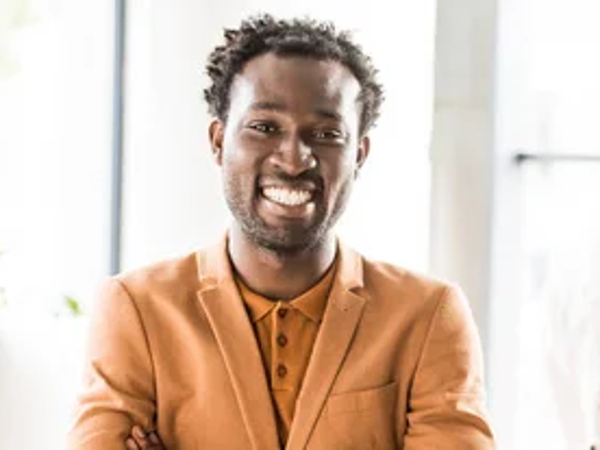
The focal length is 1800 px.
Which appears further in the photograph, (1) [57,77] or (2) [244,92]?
(1) [57,77]

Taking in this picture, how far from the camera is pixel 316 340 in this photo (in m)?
2.29

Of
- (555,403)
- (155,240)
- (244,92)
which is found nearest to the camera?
(244,92)

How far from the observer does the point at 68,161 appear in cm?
421

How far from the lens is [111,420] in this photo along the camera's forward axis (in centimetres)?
229

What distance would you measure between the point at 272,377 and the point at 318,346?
74mm

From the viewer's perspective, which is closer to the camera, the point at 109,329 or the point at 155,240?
the point at 109,329

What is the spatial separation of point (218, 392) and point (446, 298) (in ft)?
1.06

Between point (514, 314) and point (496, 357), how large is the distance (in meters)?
0.10

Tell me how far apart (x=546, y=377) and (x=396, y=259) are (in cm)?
57

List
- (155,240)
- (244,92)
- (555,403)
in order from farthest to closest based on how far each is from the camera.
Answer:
(155,240) → (555,403) → (244,92)

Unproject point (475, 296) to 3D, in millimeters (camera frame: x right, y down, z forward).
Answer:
(350, 144, 3587)

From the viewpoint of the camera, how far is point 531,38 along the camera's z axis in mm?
3566

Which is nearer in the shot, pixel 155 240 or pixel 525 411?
pixel 525 411

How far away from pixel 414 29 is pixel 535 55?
0.26 m

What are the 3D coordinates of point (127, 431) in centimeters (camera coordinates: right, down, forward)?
(-22, 26, 229)

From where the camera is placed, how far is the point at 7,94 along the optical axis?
4.08 meters

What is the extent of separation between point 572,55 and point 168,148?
3.15 ft

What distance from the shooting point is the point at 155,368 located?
2319 millimetres

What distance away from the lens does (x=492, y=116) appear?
3.50 metres

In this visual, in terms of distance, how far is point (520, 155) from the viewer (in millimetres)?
3557

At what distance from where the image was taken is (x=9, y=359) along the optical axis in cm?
301

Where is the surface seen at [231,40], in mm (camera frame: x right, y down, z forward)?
(-89, -242, 2367)
